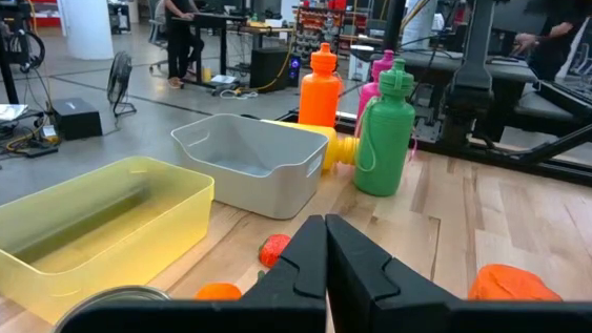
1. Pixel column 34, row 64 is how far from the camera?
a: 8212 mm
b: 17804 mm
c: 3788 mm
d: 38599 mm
c
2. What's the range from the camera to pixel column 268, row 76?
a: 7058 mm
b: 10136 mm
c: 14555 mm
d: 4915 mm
d
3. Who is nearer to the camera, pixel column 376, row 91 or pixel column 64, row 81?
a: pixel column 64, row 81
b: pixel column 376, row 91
b
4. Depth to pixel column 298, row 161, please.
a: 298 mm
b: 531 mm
b
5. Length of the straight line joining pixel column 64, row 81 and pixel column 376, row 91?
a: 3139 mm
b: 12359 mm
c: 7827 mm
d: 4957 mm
d
